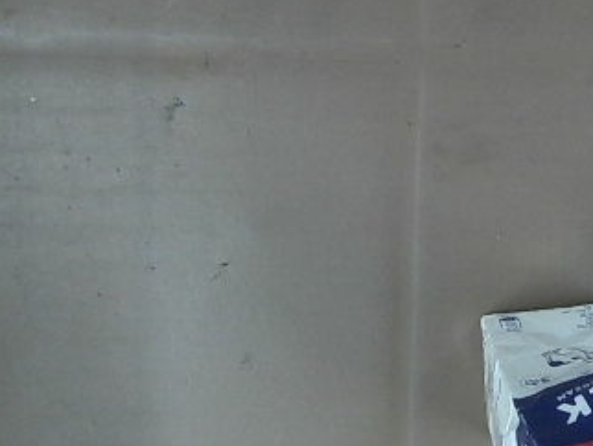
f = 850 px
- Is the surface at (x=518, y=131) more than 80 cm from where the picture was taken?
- No.
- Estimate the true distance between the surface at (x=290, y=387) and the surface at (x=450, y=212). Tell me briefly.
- Somewhere around 12.5 cm.
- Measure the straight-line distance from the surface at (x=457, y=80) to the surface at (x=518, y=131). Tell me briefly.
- I get 4.0 cm.
